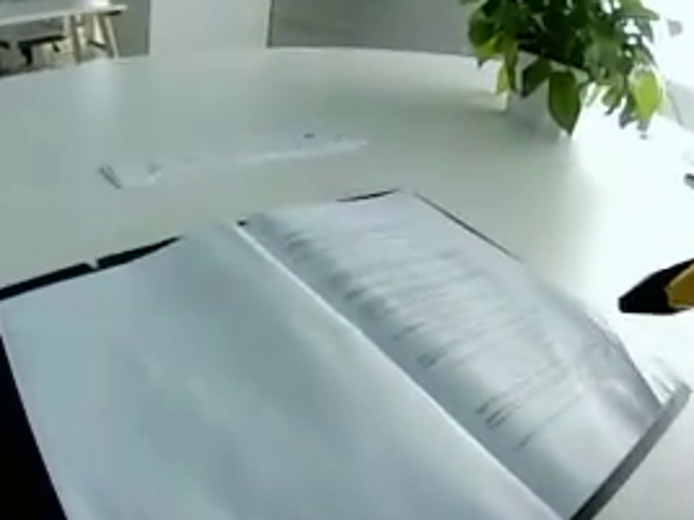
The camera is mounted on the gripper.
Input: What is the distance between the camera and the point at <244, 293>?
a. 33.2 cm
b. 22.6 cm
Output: a
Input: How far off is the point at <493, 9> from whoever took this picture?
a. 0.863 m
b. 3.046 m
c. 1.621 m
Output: a
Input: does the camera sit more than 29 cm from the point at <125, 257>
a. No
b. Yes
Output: b
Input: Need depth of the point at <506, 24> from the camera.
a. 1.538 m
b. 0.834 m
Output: b
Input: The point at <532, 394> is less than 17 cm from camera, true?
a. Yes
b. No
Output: b
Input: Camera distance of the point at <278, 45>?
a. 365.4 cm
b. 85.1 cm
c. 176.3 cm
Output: a
